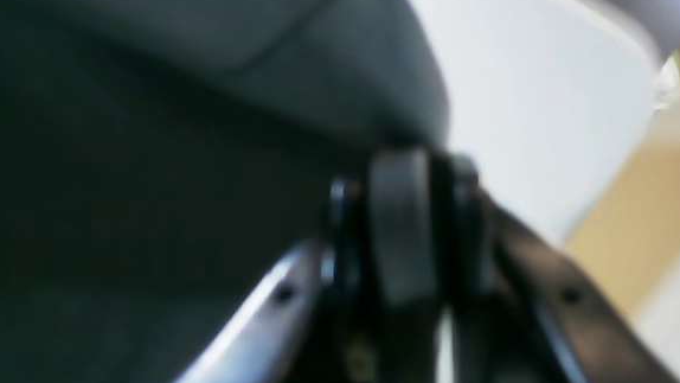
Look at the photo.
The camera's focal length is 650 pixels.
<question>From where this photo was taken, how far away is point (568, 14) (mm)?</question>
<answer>approx. 471 mm</answer>
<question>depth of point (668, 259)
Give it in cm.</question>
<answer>approx. 57.3 cm</answer>
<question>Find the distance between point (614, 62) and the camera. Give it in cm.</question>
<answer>approx. 47.7 cm</answer>
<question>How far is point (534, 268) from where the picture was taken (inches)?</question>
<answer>approx. 3.4 in</answer>
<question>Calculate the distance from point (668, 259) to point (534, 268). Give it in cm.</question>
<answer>approx. 56.4 cm</answer>
